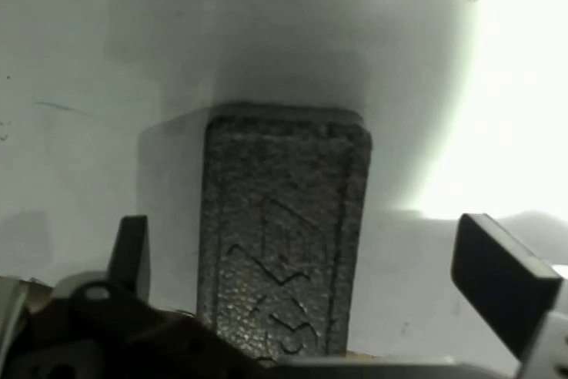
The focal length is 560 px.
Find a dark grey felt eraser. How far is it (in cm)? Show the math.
Location: (287, 154)
Endpoints: (200, 228), (359, 238)
Apparent span = sqrt((359 - 200)**2 + (238 - 228)**2) = 159 px
Actual span ~ 4.9 cm
Depth = focal length * actual span / apparent span = 560 * 4.9 / 159 = 17.3 cm
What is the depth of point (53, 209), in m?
0.213
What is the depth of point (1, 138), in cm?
21.2
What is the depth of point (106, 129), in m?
0.205
